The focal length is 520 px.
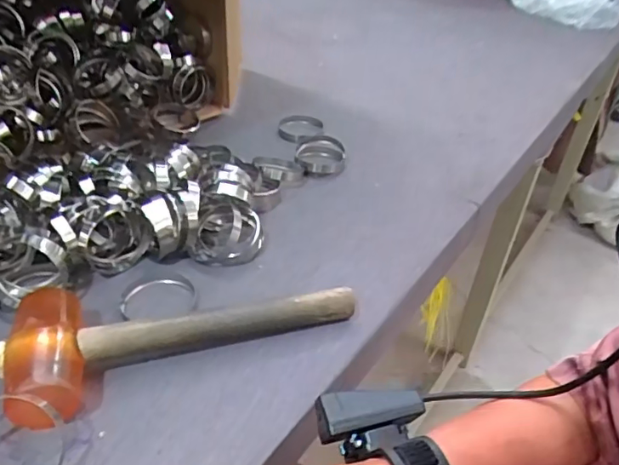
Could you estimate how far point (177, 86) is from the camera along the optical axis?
794mm

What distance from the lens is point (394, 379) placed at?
1318mm

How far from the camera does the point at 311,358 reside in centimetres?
47.1

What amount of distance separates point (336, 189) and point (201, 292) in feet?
0.816

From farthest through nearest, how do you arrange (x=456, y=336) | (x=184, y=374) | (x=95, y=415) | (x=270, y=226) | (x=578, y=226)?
(x=578, y=226)
(x=456, y=336)
(x=270, y=226)
(x=184, y=374)
(x=95, y=415)

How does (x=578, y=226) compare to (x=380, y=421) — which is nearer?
(x=380, y=421)

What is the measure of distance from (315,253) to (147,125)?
1.107ft

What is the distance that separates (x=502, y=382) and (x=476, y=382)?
67 millimetres

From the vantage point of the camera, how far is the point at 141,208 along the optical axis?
1.720 ft

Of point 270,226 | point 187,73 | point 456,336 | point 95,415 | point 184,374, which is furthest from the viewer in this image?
point 456,336

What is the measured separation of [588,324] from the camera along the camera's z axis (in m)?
1.480

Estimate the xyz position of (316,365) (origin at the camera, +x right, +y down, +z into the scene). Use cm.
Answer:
(0.6, 11.9, 46.5)

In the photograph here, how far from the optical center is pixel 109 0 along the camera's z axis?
754 mm

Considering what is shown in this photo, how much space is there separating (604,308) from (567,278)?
14.4 cm

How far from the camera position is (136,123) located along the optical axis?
29.28 inches

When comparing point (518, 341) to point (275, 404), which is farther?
point (518, 341)

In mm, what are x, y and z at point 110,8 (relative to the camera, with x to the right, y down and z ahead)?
(-289, -326, 756)

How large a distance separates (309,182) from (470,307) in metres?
0.739

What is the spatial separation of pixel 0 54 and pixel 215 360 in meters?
0.503

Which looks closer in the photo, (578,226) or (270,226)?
(270,226)

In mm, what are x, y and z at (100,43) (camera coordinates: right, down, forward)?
(-313, -283, 780)

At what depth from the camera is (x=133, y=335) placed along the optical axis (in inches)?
17.03

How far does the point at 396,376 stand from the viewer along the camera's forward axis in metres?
1.316
